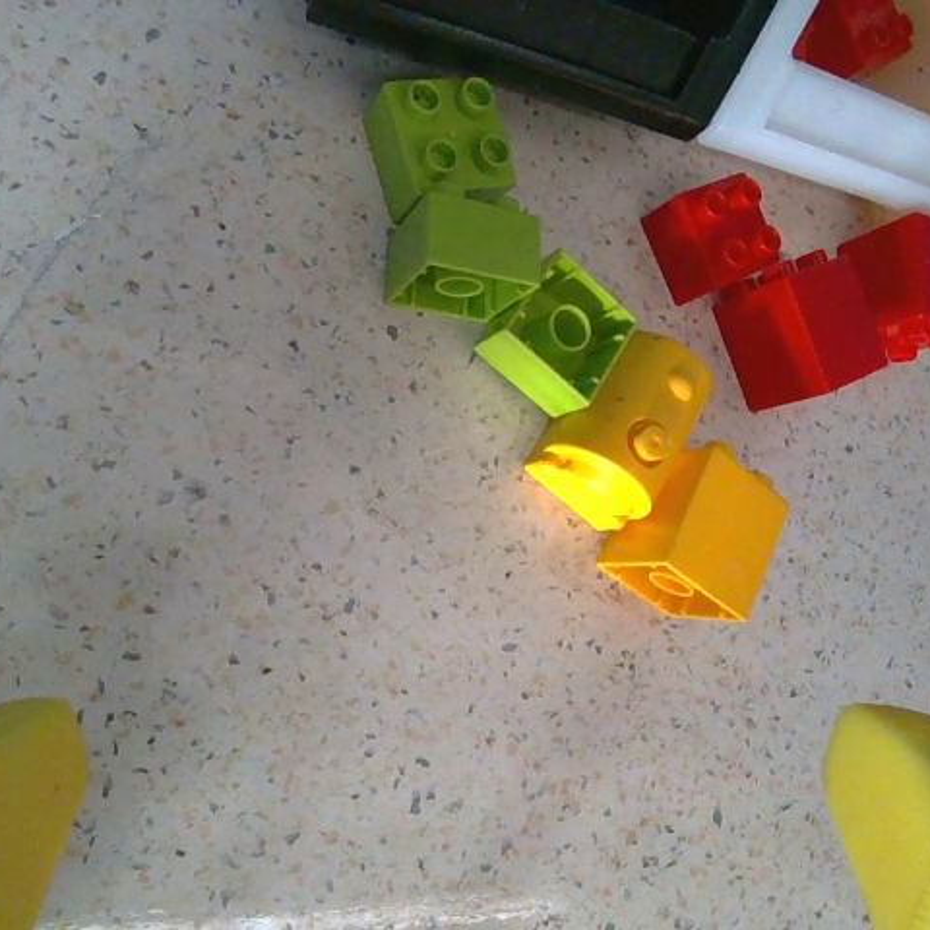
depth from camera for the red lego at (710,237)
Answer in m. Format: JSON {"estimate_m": 0.233}
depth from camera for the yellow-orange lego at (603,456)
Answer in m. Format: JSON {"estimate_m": 0.196}
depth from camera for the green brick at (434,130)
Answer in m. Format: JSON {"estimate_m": 0.198}
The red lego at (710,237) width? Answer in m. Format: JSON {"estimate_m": 0.036}
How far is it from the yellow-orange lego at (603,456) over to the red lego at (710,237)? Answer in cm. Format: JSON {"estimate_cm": 8.8}
